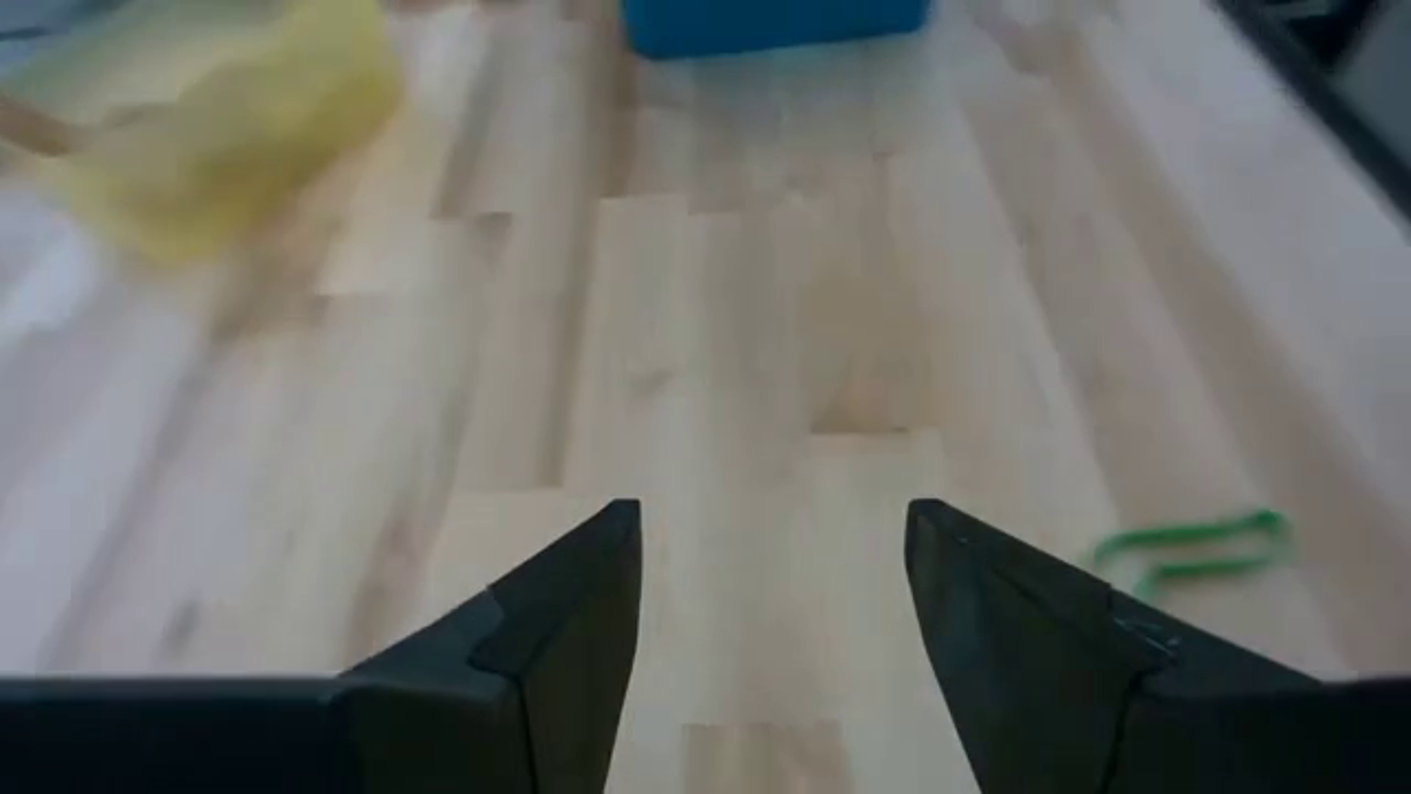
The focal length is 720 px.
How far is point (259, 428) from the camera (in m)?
0.286
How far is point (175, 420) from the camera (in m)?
0.294
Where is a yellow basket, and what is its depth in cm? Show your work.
Pixel: (188, 168)
Opposite edges: (97, 228), (387, 40)
Size in the image = √((387 - 97)² + (228 - 40)²) = 346 px
True size ≈ 17.7 cm
Depth = focal length · true size / size in the image = 720 · 17.7 / 346 = 36.8 cm
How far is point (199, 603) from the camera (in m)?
0.242
